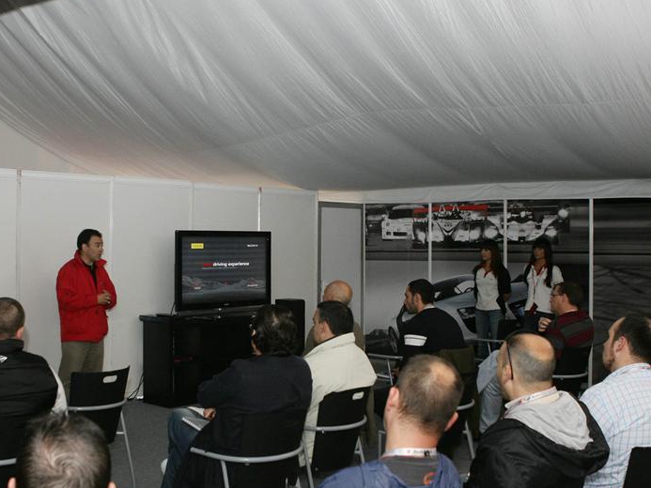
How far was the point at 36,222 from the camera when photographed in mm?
6747

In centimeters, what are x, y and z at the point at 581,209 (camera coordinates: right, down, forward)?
(271, -36, 883)

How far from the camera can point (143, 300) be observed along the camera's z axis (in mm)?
7557

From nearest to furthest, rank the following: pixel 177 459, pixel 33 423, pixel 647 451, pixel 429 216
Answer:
pixel 33 423
pixel 647 451
pixel 177 459
pixel 429 216

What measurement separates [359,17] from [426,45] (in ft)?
1.61

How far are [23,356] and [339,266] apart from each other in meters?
6.51

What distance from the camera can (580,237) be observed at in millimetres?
8859

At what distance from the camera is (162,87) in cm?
703

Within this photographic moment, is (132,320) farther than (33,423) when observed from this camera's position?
Yes

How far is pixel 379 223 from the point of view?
10.1 m

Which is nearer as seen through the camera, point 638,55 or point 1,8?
point 638,55

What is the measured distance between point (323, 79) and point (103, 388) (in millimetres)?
3218

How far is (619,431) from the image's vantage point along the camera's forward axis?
11.3 ft

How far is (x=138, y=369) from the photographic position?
297 inches

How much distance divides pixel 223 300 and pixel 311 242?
5.93 ft

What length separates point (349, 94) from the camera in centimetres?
645

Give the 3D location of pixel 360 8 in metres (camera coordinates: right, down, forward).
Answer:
(0.22, -1.51, 5.23)

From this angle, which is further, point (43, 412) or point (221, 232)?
point (221, 232)

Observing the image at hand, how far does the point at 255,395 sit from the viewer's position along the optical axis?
3547 mm

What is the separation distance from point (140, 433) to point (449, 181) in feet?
14.9

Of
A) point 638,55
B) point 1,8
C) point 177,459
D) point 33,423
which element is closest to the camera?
point 33,423

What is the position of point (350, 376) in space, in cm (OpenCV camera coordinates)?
(13, 70, 425)

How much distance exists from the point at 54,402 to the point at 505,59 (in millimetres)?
3624
